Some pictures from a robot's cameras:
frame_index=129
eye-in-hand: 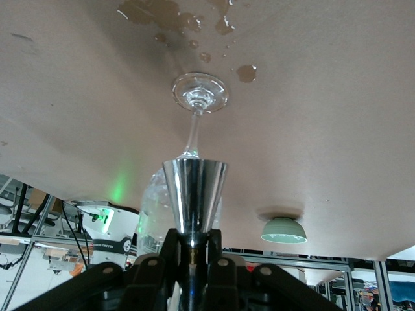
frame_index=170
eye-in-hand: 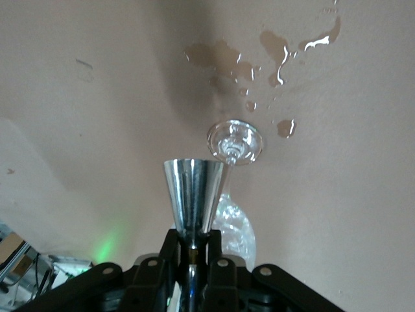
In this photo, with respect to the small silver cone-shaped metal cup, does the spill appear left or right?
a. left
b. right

b

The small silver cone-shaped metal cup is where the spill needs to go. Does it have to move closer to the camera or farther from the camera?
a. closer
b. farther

a

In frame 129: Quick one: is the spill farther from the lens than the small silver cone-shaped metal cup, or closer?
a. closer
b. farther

b

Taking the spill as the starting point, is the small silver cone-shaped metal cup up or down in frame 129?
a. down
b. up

a

